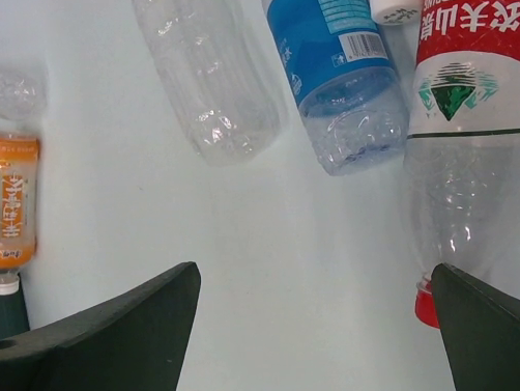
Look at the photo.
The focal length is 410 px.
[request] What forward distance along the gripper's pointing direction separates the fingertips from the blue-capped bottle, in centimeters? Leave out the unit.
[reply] 13.4
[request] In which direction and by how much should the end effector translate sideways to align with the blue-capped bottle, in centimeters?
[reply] 0.8 right
